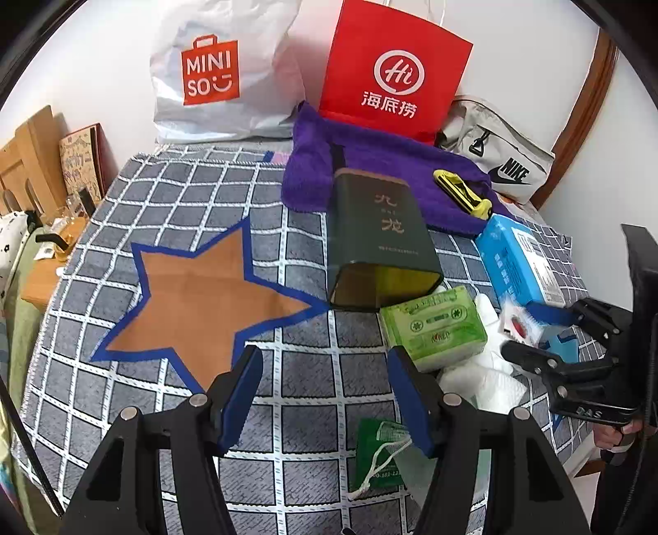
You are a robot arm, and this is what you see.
(1) Quick one: how much further out is the spot at (x=114, y=235) than the spot at (x=171, y=429)? In mm, please. Just the number.
Solution: 136
(2) Measure the straight-line distance from the checked blanket at (x=172, y=197) to the spot at (x=269, y=312). In mm, please. Just the number.
Solution: 187
(3) If I drew a straight line from the spot at (x=216, y=84) to the spot at (x=171, y=429), how long would it be? In mm, please. Just the number.
Solution: 362
(4) Determine whether the spot at (x=271, y=73) or the spot at (x=269, y=312) is closer to the camera.
Solution: spot at (x=269, y=312)
(5) From where this photo was taken, how far away is the checked blanket at (x=172, y=197)? In mm, please. Just the number.
Solution: 241
(6) Which is at less depth: the spot at (x=245, y=354) or the spot at (x=255, y=187)?
Solution: spot at (x=245, y=354)
